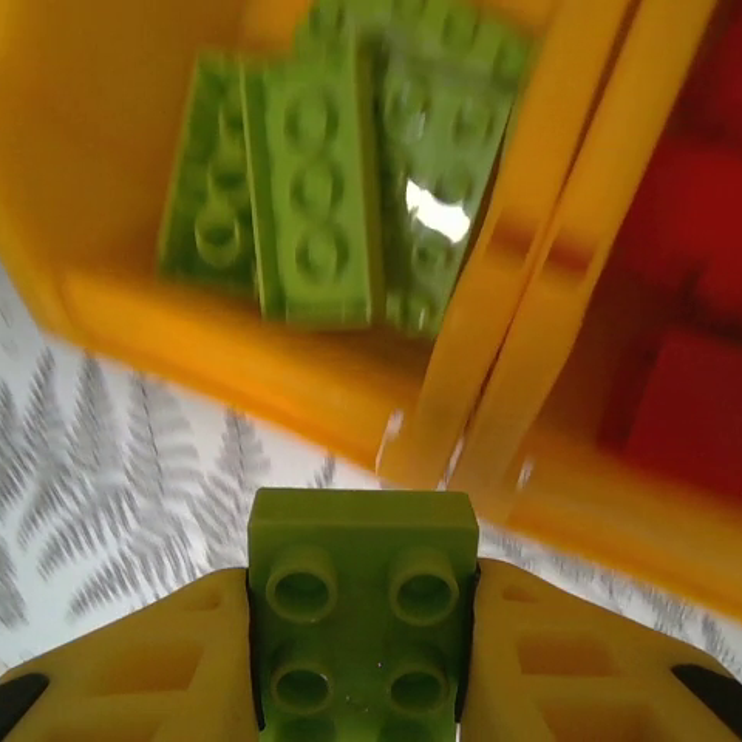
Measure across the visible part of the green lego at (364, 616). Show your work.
Actual size ≈ 2.7 cm
Edges: (252, 616), (470, 616)
Size in pixels = 470 - 252 = 218 px
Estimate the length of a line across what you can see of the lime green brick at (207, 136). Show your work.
Actual size ≈ 6.4 cm
Edges: (207, 54), (207, 285)
Size in pixels = 285 - 54 = 231 px
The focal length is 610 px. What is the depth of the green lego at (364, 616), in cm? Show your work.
Depth = focal length * actual size / size in pixels = 610 * 2.7 / 218 = 7.6 cm
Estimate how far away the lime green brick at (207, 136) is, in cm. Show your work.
Depth = focal length * actual size / size in pixels = 610 * 6.4 / 231 = 16.9 cm
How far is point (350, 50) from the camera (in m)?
0.141
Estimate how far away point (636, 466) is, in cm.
13.3
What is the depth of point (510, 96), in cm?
14.1
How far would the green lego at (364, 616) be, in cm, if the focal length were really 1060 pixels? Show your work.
Depth = focal length * actual size / size in pixels = 1060 * 2.7 / 218 = 13.1 cm
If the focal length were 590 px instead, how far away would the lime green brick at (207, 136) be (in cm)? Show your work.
Depth = focal length * actual size / size in pixels = 590 * 6.4 / 231 = 16.3 cm
